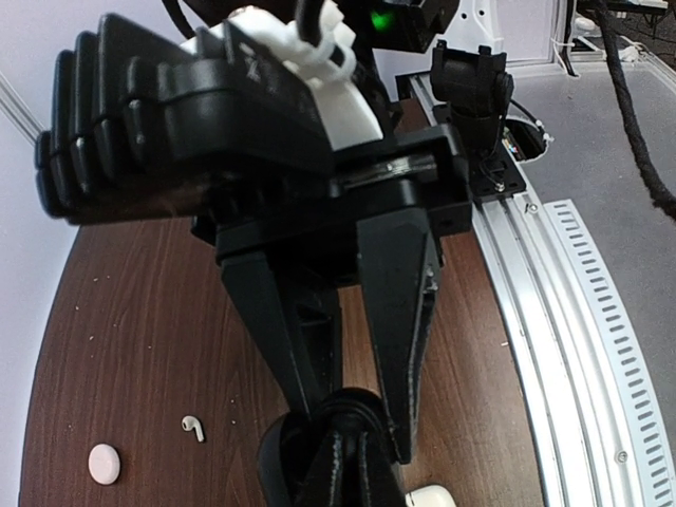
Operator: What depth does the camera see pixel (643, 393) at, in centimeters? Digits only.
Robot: 23.2
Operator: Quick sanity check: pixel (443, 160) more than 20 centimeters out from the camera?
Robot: no
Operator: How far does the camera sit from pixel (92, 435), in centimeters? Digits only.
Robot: 34.2
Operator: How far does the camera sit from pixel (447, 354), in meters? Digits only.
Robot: 0.309
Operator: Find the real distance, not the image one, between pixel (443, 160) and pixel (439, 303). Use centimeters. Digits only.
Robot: 24.9
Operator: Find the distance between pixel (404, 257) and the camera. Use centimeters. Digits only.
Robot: 9.8
